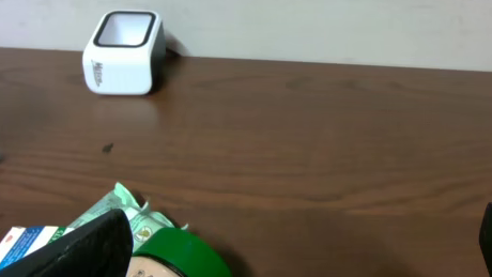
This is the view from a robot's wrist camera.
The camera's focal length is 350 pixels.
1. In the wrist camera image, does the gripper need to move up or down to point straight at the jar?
down
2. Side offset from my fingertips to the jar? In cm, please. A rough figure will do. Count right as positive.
-7
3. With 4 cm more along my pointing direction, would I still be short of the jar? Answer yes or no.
Yes.
